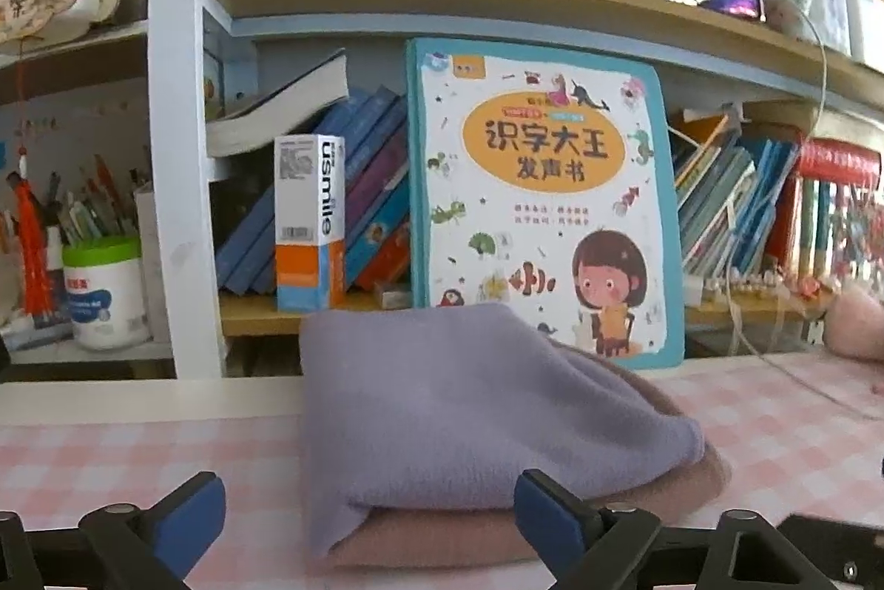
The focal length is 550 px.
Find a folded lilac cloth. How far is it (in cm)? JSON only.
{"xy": [467, 405], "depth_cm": 26.0}
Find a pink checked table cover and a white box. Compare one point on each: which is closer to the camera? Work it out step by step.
Pink checked table cover: pixel (60, 471), depth ≈ 29.0 cm
White box: pixel (308, 220), depth ≈ 42.0 cm
Compare the depths: 29.0 < 42.0
Closer: pink checked table cover
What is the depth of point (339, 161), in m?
0.437
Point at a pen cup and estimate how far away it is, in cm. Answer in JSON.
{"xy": [104, 294], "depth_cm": 46.1}
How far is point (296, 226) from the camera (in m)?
0.425
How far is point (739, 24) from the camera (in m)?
0.366
